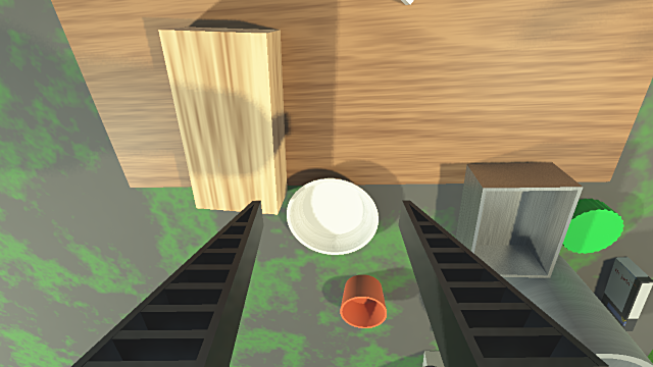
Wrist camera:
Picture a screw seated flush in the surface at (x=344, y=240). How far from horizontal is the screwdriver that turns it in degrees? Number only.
31
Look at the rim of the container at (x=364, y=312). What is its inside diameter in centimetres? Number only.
4
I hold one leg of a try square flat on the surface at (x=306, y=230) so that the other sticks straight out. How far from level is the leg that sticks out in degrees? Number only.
31
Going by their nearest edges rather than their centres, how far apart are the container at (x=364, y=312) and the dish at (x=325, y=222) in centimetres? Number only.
4
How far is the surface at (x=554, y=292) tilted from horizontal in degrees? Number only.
89
